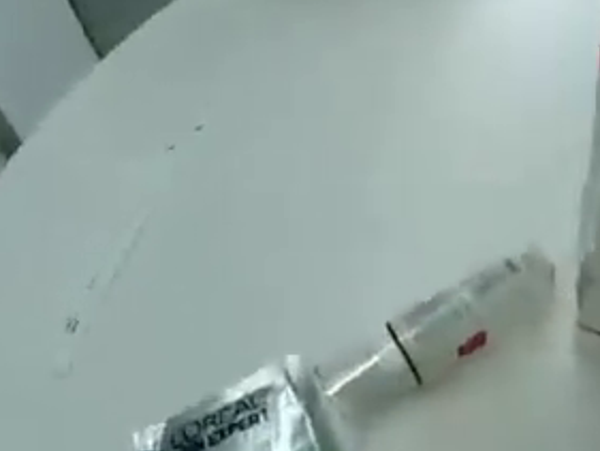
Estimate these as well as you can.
Say the depth of the surface at <590, 69>.
=> 31.6 centimeters.
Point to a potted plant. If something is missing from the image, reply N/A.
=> N/A
Say whether the surface at <122, 441> sits closer to the lens than the surface at <197, 259> does.
=> Yes.
Please tell me the depth of the counter at <276, 159> as seen from the camera. If something is missing from the image, reply N/A.
=> 37.1 centimeters.
